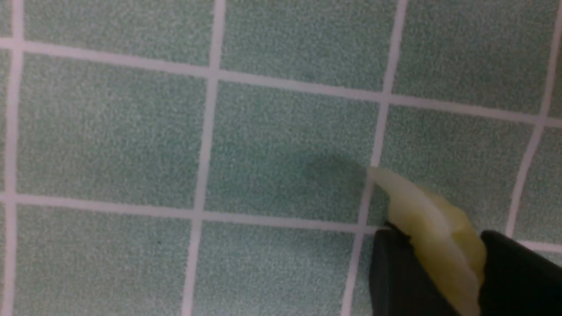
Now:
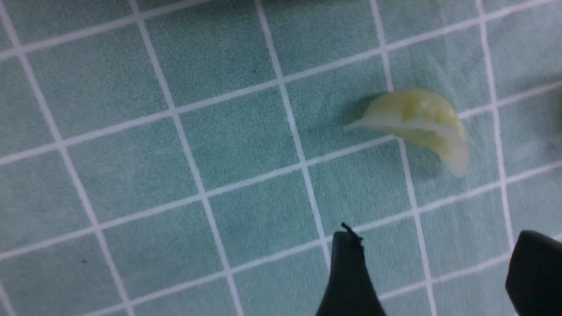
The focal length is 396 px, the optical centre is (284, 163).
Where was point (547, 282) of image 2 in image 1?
on the gripper
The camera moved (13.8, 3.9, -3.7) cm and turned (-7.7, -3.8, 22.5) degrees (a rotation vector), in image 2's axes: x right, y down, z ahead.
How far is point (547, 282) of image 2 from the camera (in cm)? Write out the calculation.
Same point in image 1: it moves with the camera, so can't triangulate
Depth by eye ≈ 9.9 cm
